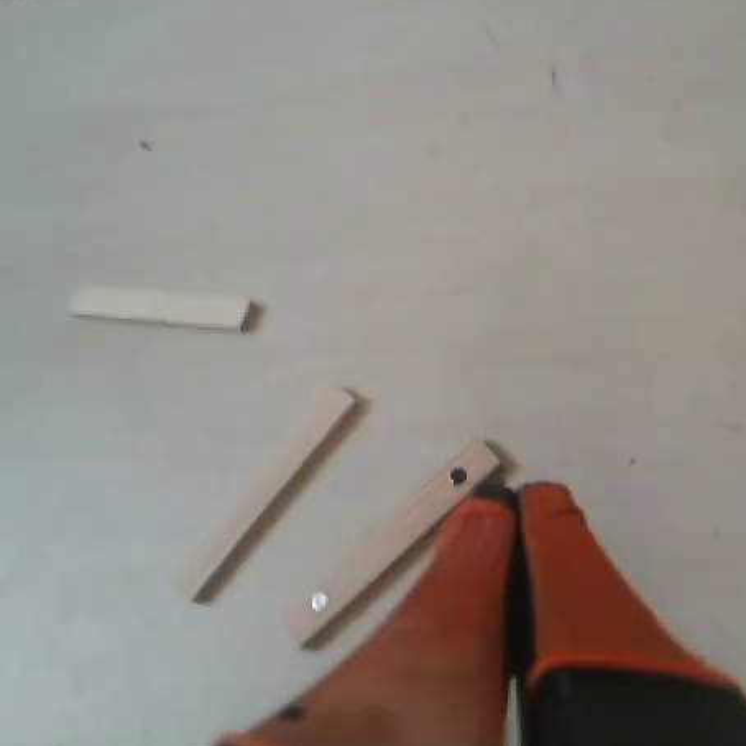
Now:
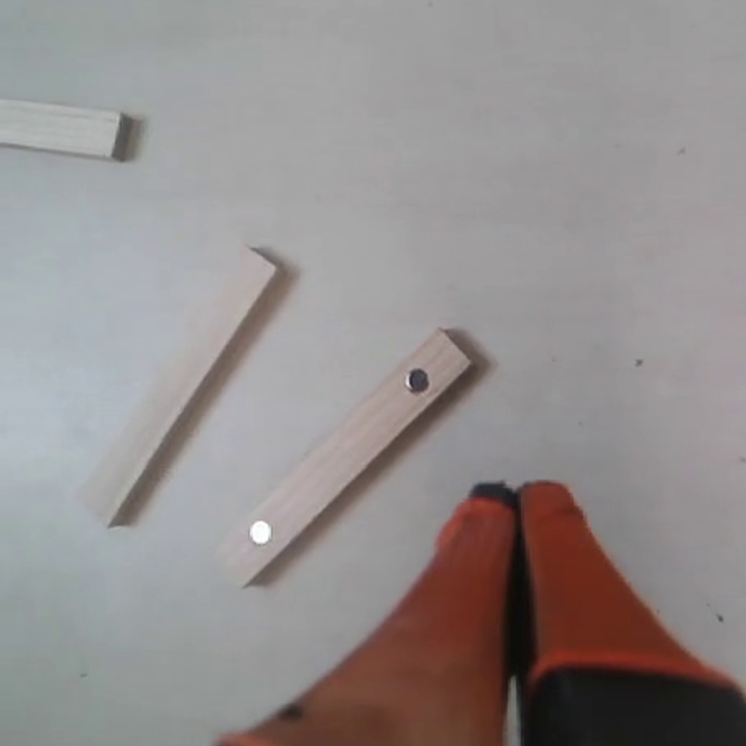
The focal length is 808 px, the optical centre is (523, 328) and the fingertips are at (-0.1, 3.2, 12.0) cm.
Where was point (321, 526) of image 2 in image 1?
[369, 599]
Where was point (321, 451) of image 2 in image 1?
[376, 533]
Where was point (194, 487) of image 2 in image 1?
[268, 568]
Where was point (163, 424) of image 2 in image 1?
[250, 517]
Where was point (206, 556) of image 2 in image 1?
[270, 625]
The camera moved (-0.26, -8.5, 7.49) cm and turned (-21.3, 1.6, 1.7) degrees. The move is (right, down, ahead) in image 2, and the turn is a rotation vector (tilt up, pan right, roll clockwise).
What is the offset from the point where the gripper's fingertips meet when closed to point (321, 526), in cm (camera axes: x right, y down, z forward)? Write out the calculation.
Match in image 1: (369, 599)
Lens distortion: small
With the camera's turn undone = (369, 599) rotated by (21.3, -1.6, -1.7) degrees = (357, 294)
Disparity in y = 294 − 526 = -232 px
Pixels from centre = 294 − 328 = -34 px
Depth = (focal length × move down − pixels from centre × move ahead) / disparity = (808 × (-8.5) − (-34) × 7.49) / (-232) = (-6868 − (-254.66)) / (-232) = -6613.34 / (-232) = 28.5 cm
Right of the camera = (x − centre x) × depth / focal length = (321 − 523) × 28.5 / 808 = -7.1 cm
Down from the camera = (y − centre y) × depth / focal length = (526 − 328) × 28.5 / 808 = 7.0 cm
From the fingertips = (right, down, depth) − fingertips = (-7.1, 7.0, 28.5) − (-0.1, 3.2, 12.0) = (-7.0, 3.8, 16.5) cm
Between the fingers? no
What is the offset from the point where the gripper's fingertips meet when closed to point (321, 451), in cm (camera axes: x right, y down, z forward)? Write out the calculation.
Match in image 1: (376, 533)
Lens distortion: small
With the camera's turn undone = (376, 533) rotated by (21.3, -1.6, -1.7) degrees = (358, 233)
Disparity in y = 233 − 451 = -218 px
Pixels from centre = 233 − 328 = -95 px
Depth = (focal length × move down − pixels from centre × move ahead) / disparity = (808 × (-8.5) − (-95) × 7.49) / (-218) = (-6868 − (-711.55)) / (-218) = -6156.45 / (-218) = 28.2 cm
Right of the camera = (x − centre x) × depth / focal length = (321 − 523) × 28.2 / 808 = -7.0 cm
Down from the camera = (y − centre y) × depth / focal length = (451 − 328) × 28.2 / 808 = 4.3 cm
From the fingertips = (right, down, depth) − fingertips = (-7.0, 4.3, 28.2) − (-0.1, 3.2, 12.0) = (-6.9, 1.1, 16.2) cm
Between the fingers? no
